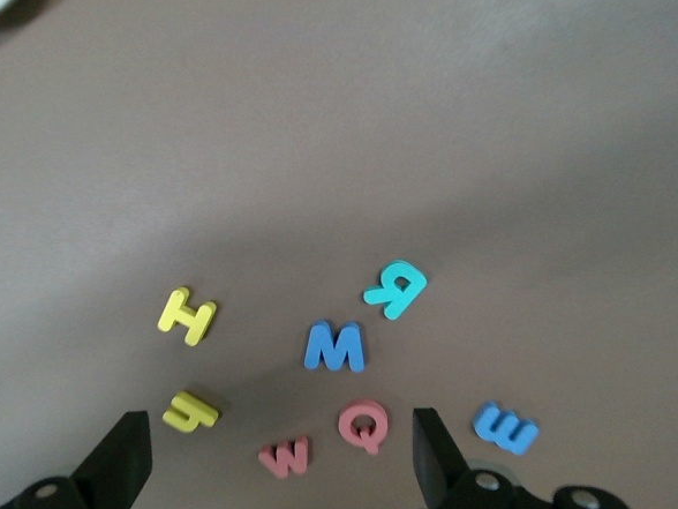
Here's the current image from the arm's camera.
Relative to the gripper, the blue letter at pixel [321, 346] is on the right.
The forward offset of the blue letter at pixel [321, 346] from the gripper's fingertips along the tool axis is twelve centimetres.
